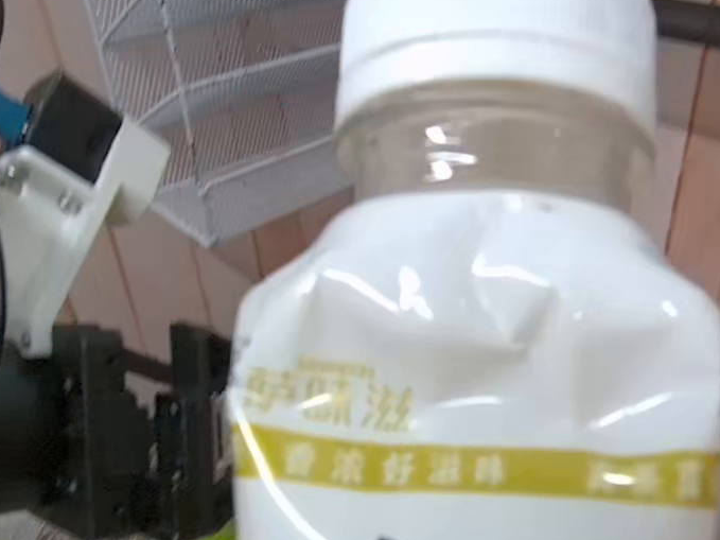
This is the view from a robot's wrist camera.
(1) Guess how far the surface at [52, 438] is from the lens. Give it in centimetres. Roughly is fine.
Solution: 24 cm.
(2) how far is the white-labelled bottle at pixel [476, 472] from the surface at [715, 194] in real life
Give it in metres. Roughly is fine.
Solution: 0.68 m.
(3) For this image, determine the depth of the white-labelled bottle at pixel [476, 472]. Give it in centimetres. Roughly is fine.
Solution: 6 cm.
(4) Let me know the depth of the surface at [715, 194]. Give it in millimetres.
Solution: 652 mm.
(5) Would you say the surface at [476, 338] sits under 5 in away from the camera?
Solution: Yes.
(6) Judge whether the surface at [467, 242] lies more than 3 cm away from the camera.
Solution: Yes.
